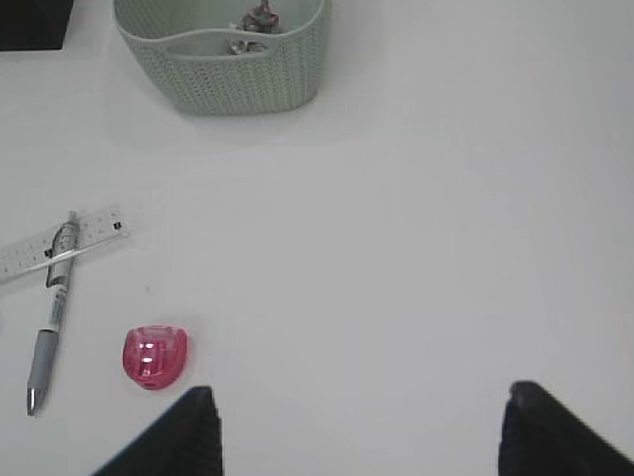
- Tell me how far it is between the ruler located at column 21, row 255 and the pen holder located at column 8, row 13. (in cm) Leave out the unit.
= 21.1
